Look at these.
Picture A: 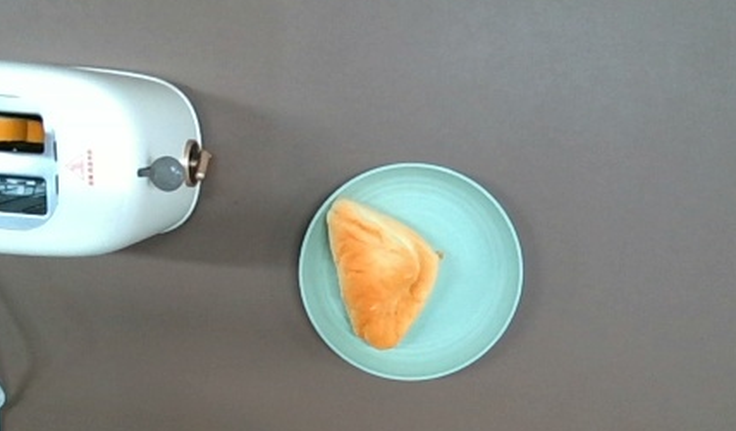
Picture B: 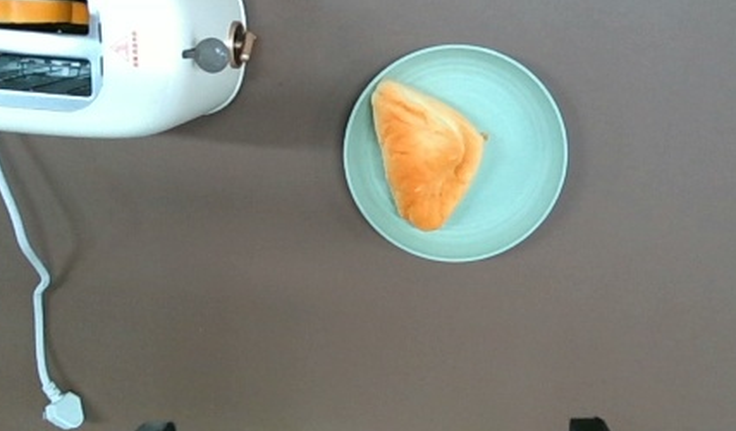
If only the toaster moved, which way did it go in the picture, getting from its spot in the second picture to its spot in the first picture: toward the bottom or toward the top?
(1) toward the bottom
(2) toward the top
(1) toward the bottom
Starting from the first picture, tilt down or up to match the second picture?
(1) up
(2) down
(2) down
